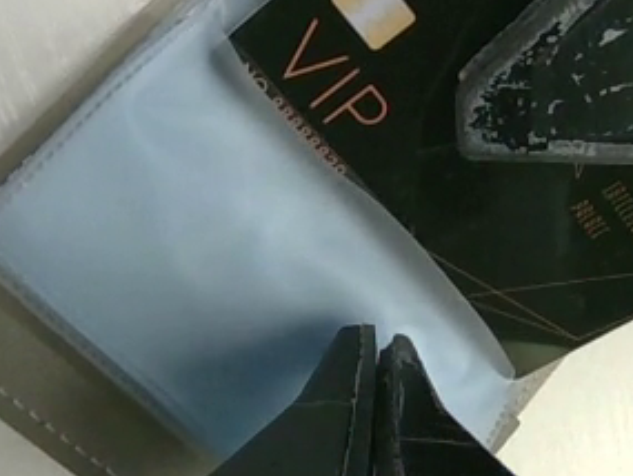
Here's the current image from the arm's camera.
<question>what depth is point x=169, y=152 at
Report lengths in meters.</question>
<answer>0.137 m.</answer>
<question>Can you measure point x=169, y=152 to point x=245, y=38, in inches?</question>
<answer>0.8 in.</answer>
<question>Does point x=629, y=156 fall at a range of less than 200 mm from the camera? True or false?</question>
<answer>True.</answer>
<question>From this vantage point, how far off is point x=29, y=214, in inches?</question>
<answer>5.2 in.</answer>
